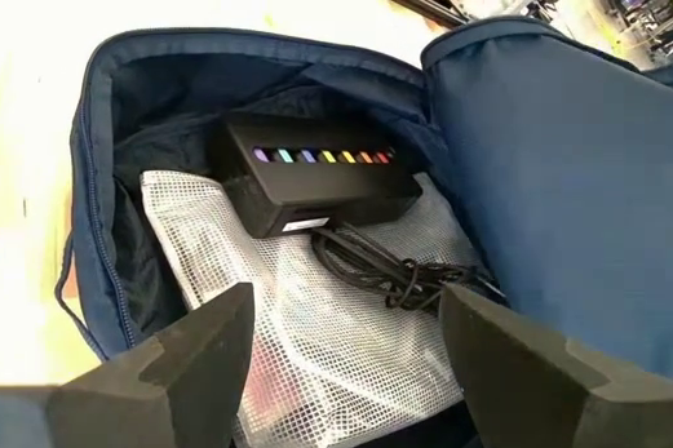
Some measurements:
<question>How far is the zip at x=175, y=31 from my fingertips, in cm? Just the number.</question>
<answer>22.9</answer>
